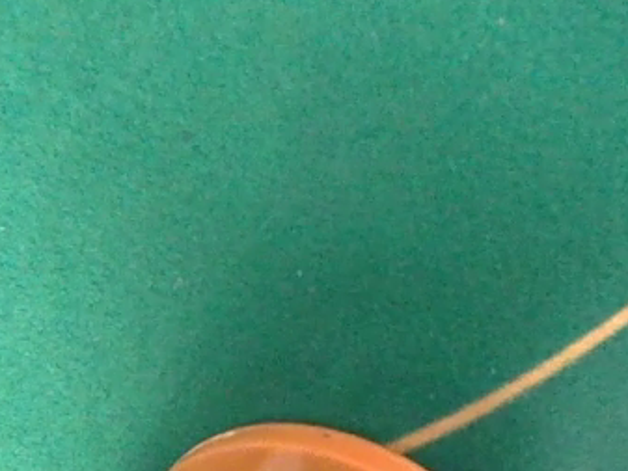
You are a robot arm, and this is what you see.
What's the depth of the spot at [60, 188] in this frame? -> about 7.4 cm
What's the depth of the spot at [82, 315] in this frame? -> about 7.9 cm
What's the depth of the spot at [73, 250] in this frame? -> about 7.6 cm
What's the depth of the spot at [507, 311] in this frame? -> about 7.9 cm
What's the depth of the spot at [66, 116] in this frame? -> about 7.1 cm
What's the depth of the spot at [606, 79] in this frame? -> about 7.1 cm
